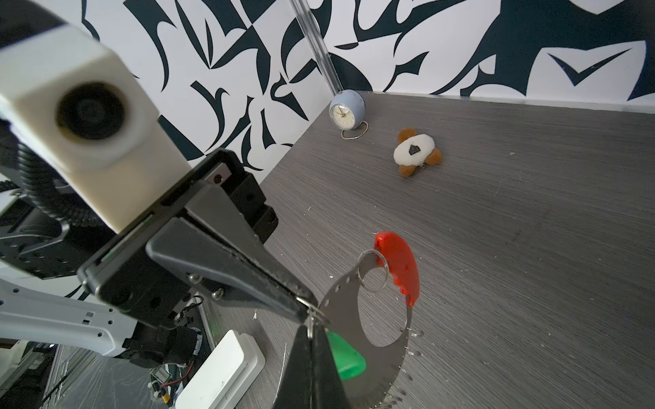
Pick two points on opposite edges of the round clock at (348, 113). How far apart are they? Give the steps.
Real size ~ 9.0 cm
Edges: (330, 117), (364, 111)
Size in the image = sqrt((364 - 330)**2 + (117 - 111)**2) = 35 px
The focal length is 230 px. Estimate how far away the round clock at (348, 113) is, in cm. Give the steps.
Distance from the camera = focal length * real size / size in the image = 230 * 9.0 / 35 = 59.1 cm
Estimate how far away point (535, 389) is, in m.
0.236
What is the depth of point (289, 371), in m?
0.068
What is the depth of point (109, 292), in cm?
10.5
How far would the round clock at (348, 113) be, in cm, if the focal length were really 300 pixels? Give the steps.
Distance from the camera = focal length * real size / size in the image = 300 * 9.0 / 35 = 77.1 cm
